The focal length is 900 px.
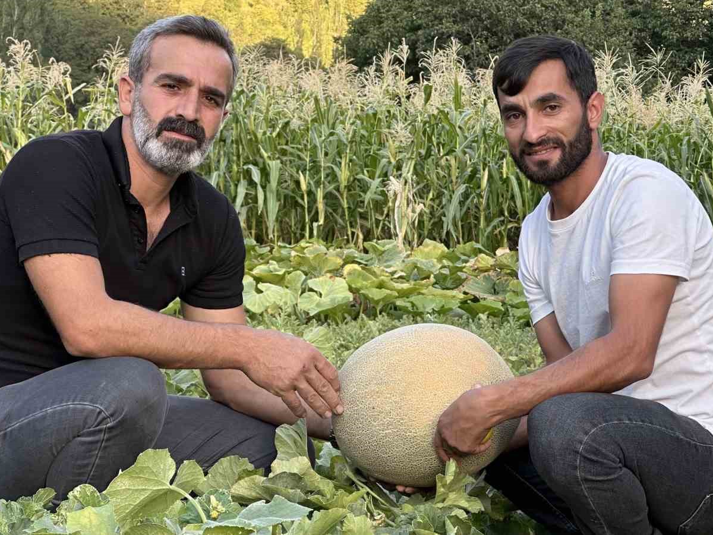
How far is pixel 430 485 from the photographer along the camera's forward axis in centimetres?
284

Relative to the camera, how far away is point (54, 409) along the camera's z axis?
2631 mm

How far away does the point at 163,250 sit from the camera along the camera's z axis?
312 centimetres

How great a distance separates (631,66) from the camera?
9605 mm

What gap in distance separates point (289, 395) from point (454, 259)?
4.24 m

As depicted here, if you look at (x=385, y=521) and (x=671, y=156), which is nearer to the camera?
(x=385, y=521)

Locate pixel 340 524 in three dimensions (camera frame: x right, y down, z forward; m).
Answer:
(-0.05, 0.74, 2.60)

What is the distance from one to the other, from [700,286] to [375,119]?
6524mm

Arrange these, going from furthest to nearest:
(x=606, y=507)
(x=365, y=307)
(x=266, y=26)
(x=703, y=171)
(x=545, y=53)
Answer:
(x=266, y=26), (x=703, y=171), (x=365, y=307), (x=545, y=53), (x=606, y=507)

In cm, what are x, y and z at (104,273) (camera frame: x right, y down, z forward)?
(-82, 2, 298)

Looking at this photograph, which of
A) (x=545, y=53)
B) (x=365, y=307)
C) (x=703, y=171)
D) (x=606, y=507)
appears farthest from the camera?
(x=703, y=171)

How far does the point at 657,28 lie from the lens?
30745 mm

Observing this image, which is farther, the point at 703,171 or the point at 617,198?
the point at 703,171

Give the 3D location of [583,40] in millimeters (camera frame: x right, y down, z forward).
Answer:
(7627, -7628, 30207)

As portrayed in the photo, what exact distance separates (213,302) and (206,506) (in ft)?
3.86

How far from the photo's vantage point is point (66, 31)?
1433 inches

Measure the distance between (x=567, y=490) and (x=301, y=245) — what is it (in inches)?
195

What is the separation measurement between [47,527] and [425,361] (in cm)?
116

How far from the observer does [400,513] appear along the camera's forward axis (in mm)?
2716

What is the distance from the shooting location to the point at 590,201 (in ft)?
9.25

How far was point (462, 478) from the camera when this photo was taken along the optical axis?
259 centimetres

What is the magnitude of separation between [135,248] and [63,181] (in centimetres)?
35

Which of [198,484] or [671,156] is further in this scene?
[671,156]
